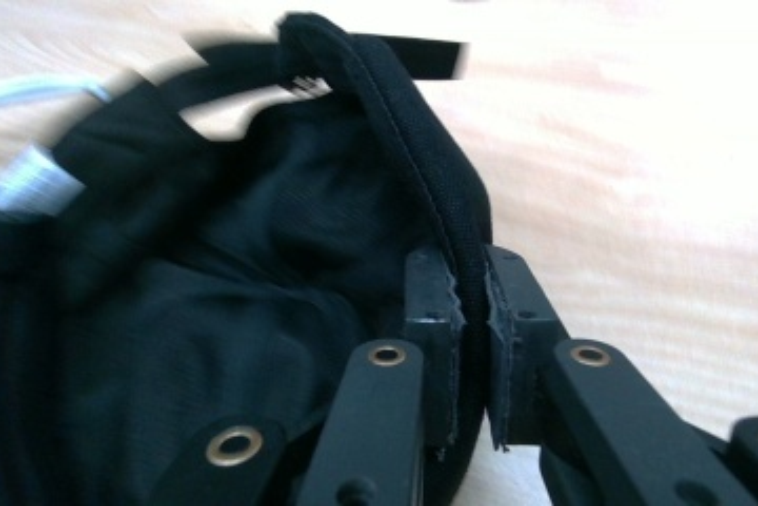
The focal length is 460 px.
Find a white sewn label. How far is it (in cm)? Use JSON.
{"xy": [34, 188], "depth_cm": 16.5}
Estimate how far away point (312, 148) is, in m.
0.179
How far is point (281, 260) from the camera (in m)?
0.185
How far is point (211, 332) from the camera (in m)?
0.170
